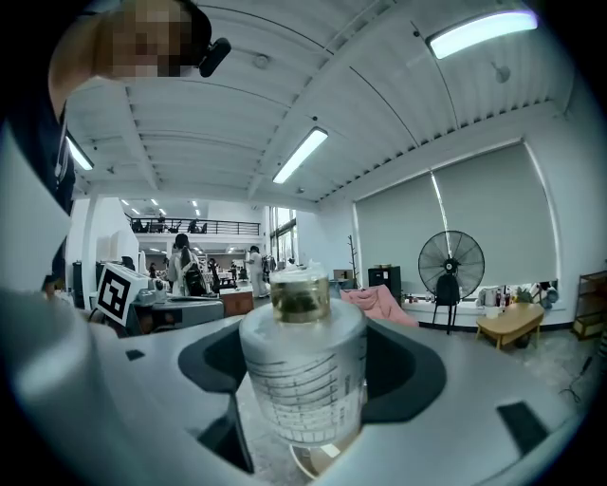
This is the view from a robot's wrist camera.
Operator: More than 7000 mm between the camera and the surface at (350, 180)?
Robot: no
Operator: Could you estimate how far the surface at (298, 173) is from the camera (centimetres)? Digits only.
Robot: 264.1
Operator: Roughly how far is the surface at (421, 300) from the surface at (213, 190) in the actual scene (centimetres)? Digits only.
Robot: 455.2
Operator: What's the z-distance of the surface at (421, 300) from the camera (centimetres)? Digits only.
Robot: 198.4
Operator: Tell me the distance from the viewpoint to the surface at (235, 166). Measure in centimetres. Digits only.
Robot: 220.0
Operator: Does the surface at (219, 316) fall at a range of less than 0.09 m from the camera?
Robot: no
